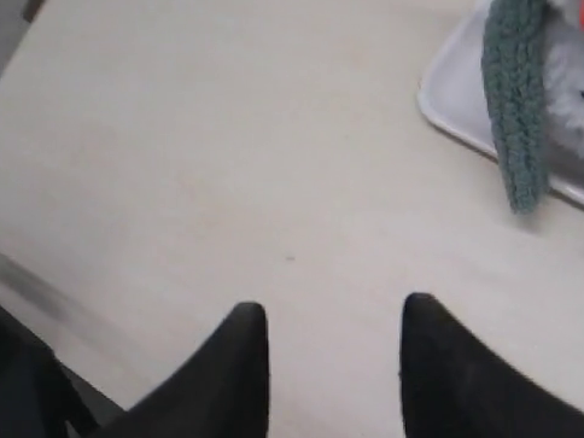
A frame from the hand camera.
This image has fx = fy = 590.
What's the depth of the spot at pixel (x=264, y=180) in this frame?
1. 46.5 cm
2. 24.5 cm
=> 1. 46.5 cm
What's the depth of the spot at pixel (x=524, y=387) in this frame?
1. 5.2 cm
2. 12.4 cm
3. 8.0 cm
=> 3. 8.0 cm
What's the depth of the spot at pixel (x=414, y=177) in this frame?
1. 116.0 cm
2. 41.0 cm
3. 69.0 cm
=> 2. 41.0 cm
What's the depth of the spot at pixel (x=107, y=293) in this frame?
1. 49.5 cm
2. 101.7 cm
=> 1. 49.5 cm
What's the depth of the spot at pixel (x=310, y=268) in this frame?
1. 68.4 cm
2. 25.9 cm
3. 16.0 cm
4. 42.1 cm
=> 4. 42.1 cm
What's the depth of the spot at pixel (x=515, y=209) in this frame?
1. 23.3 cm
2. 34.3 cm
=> 2. 34.3 cm
